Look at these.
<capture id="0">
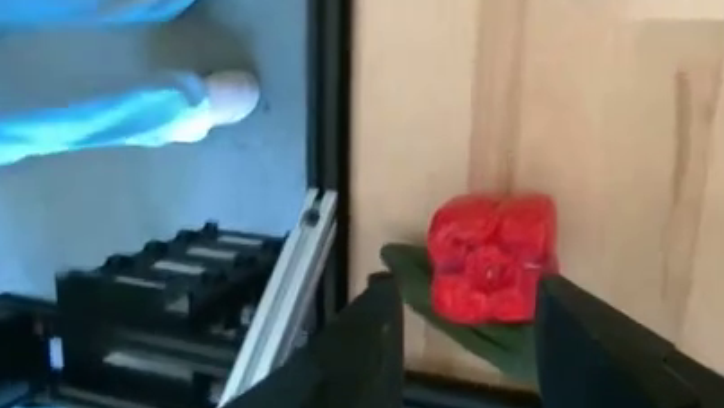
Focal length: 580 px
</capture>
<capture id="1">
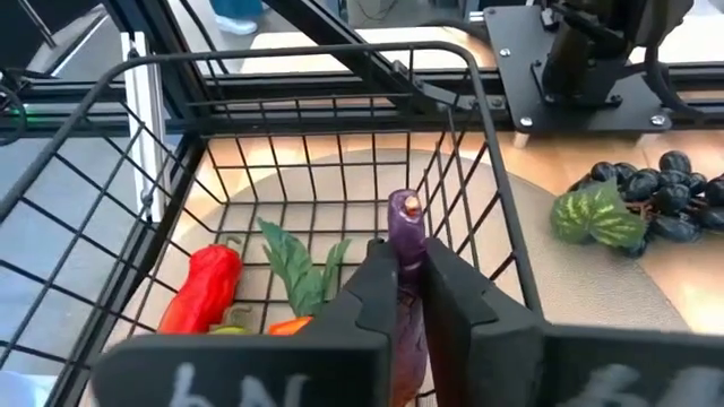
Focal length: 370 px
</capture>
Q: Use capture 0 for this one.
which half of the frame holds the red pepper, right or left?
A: right
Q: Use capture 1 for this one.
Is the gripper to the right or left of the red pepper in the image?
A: right
